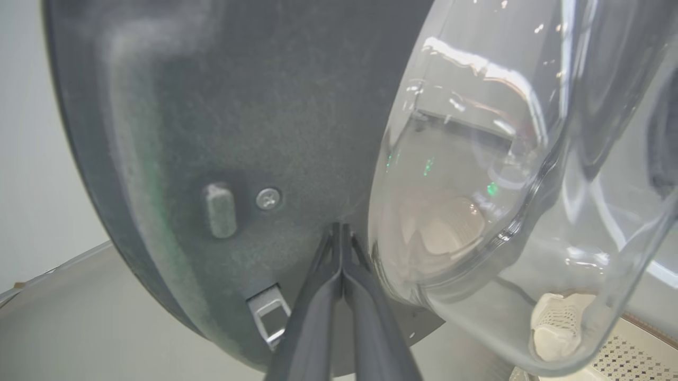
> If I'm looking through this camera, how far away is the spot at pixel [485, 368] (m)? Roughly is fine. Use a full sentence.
The spot at pixel [485, 368] lies at roughly 0.45 m from the camera.
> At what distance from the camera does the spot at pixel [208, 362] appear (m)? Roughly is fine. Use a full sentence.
In camera coordinates, the spot at pixel [208, 362] has a depth of 0.47 m.
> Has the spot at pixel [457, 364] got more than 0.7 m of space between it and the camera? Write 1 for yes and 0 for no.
0
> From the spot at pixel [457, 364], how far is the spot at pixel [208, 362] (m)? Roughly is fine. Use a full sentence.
Taking depth into account, the spot at pixel [457, 364] and the spot at pixel [208, 362] are 0.45 m apart.
